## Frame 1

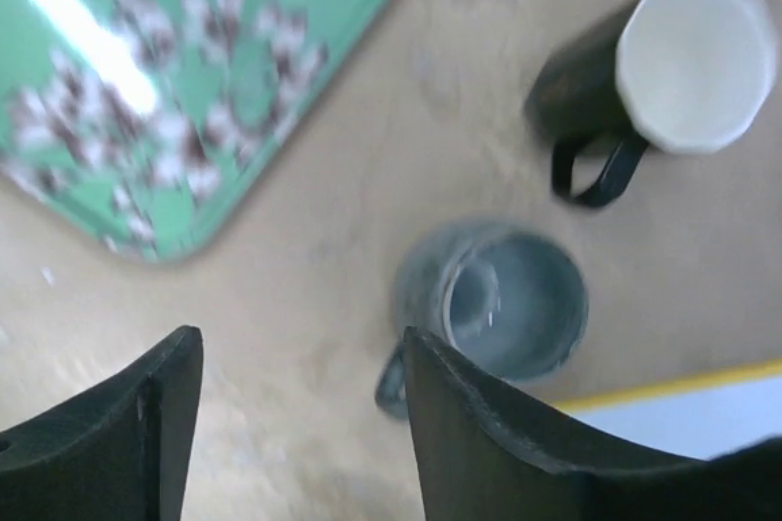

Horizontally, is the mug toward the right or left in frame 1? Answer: right
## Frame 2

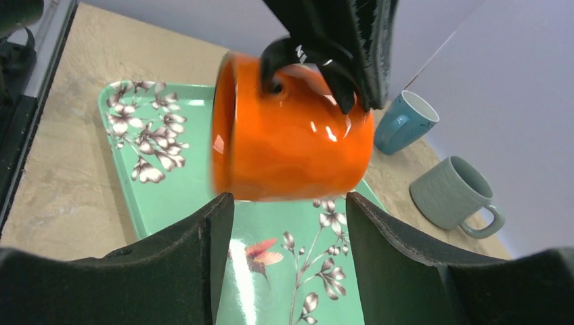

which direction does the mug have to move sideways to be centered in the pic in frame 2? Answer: left
